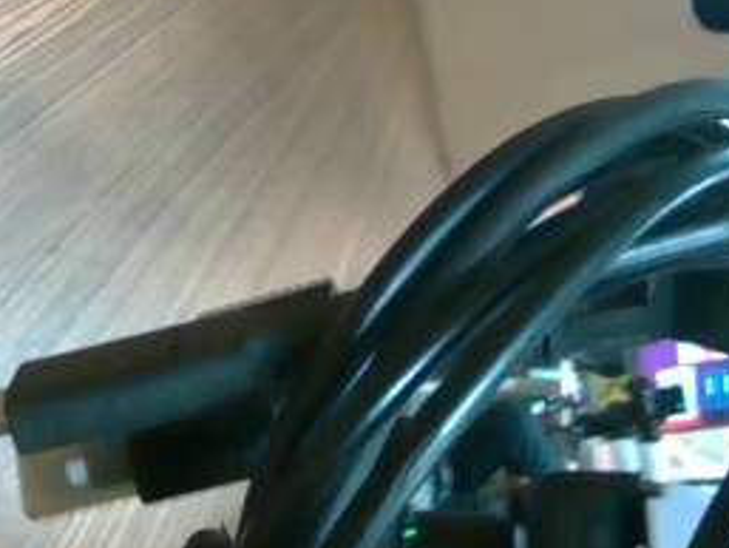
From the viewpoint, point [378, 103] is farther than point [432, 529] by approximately 16 cm.
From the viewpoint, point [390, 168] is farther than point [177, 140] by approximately 35 cm.
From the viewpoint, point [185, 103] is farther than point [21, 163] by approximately 11 cm.
